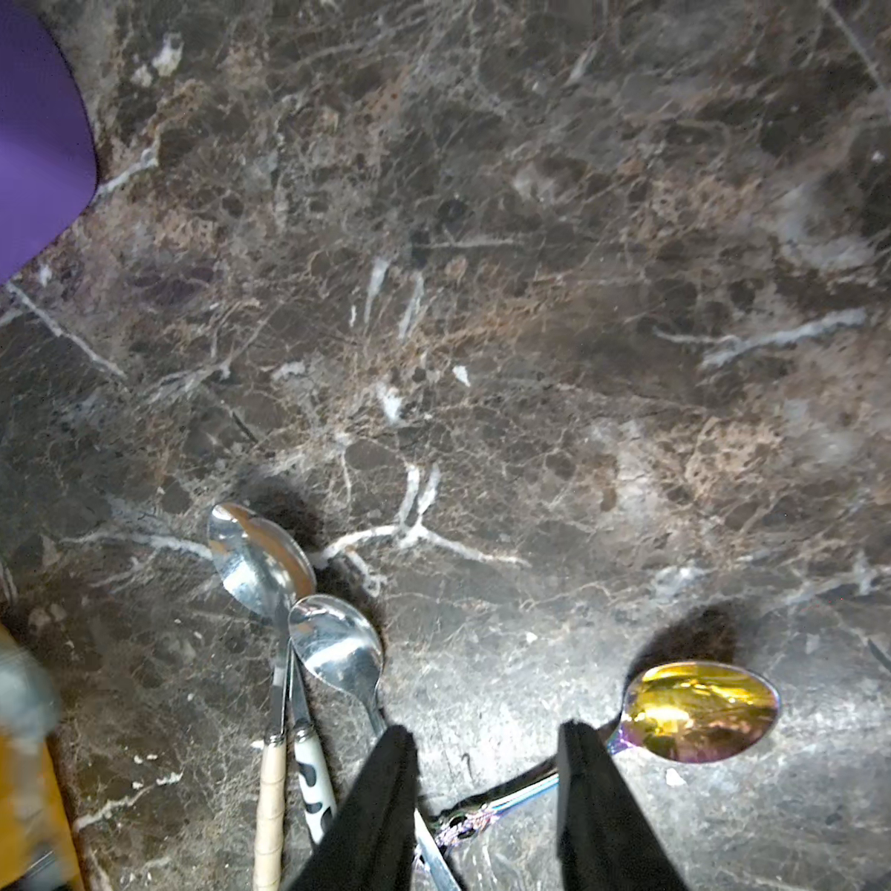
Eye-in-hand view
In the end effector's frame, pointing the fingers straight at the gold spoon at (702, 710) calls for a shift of 7.0 centimetres right and 5.3 centimetres down.
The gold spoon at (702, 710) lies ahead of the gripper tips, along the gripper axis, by 4.8 centimetres.
